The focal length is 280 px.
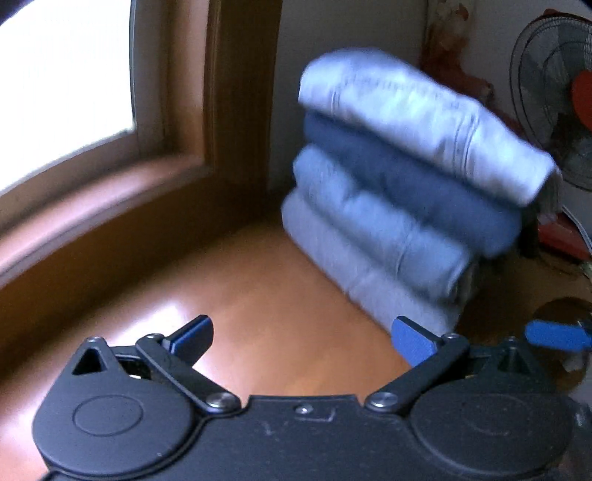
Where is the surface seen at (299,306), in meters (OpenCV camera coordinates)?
(-0.004, 0.060, 0.295)

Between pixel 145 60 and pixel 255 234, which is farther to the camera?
pixel 255 234

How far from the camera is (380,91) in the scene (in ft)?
0.606

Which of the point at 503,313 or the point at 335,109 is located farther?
the point at 503,313

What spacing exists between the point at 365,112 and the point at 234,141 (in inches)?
6.97

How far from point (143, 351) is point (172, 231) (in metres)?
0.252

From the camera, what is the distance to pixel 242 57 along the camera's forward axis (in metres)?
0.243

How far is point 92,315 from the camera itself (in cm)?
23.7

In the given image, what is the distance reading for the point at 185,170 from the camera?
0.290 m

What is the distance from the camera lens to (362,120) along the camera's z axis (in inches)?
7.78

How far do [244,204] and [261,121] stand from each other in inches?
4.66

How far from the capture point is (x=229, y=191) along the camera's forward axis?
0.344 meters

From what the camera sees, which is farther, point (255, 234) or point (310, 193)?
point (255, 234)

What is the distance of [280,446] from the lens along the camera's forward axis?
0.147 ft

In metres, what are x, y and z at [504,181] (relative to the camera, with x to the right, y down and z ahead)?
(0.125, -0.044, 0.132)

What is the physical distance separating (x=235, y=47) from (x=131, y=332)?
1.052 feet

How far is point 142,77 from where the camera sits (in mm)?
241
